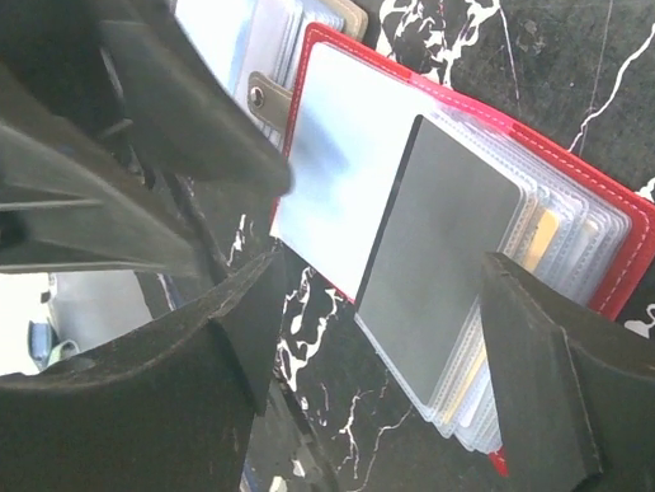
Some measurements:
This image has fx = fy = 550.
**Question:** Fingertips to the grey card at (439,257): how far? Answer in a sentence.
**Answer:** I'd put it at 1.4in.

